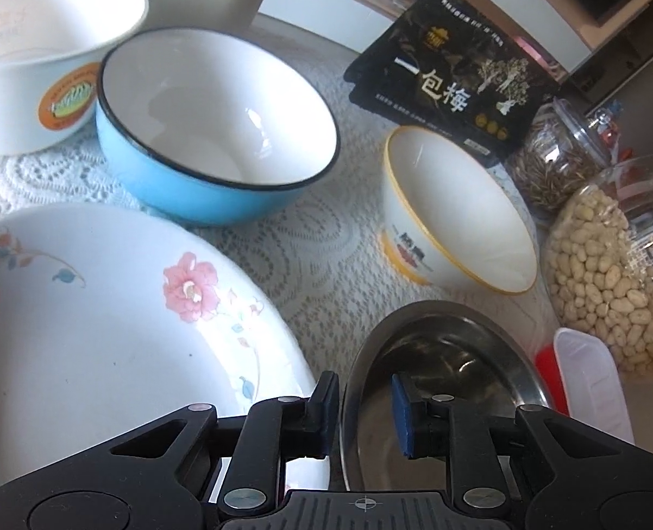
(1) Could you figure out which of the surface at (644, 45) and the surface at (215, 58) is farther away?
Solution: surface at (644, 45)
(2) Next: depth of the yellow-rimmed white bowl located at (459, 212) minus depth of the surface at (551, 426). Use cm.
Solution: 26.7
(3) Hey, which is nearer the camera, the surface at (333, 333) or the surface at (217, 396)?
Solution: surface at (217, 396)
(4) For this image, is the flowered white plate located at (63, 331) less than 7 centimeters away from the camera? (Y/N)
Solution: N.
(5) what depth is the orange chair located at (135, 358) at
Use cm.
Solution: Not in this picture.
